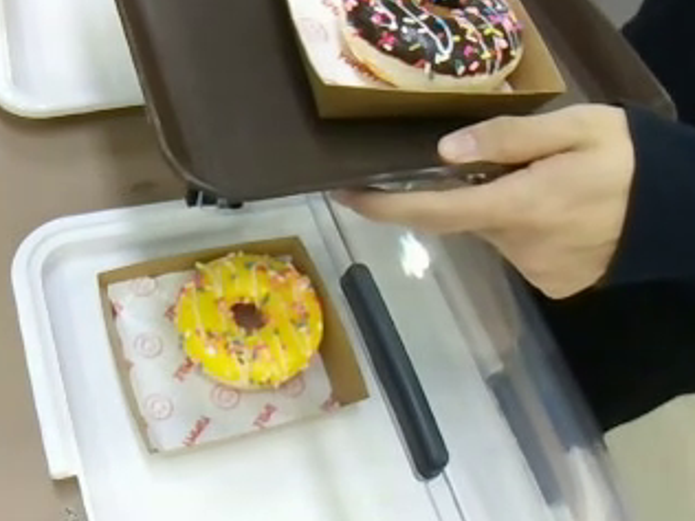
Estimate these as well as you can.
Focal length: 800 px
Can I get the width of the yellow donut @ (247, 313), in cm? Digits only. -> 9.2
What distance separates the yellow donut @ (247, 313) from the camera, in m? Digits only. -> 0.506
